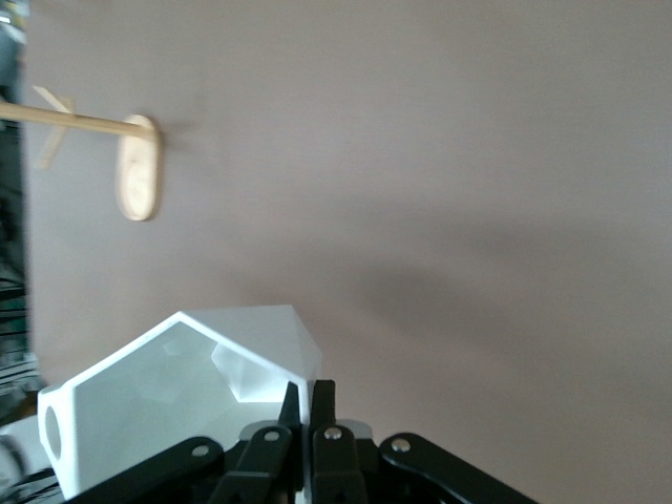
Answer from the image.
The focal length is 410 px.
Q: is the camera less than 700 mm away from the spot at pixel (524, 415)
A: Yes.
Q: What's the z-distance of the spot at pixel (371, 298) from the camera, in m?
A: ~0.543 m.
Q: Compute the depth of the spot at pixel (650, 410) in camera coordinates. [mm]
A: ~364 mm.
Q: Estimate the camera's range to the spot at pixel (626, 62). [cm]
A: ~35.0 cm.
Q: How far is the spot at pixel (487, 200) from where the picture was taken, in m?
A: ~0.434 m.
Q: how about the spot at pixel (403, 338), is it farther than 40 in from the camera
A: No.
